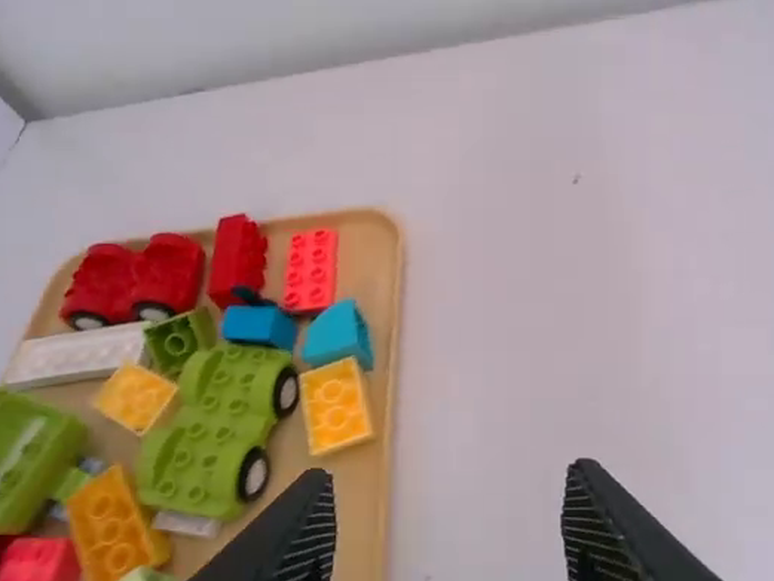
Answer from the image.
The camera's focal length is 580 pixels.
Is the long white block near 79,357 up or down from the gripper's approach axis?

down

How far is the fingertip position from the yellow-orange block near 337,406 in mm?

~222 mm

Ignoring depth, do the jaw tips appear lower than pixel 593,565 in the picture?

no

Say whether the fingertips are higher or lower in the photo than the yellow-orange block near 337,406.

lower

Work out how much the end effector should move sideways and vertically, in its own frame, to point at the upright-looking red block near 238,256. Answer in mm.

left: 133 mm, then down: 73 mm

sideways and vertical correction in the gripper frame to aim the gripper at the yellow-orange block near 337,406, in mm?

left: 59 mm, then down: 120 mm

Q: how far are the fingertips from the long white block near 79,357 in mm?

~365 mm

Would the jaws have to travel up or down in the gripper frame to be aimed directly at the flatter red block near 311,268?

down

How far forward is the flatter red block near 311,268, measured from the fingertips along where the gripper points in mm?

~276 mm

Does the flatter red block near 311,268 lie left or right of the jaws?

left

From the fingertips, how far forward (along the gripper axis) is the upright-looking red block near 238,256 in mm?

~268 mm

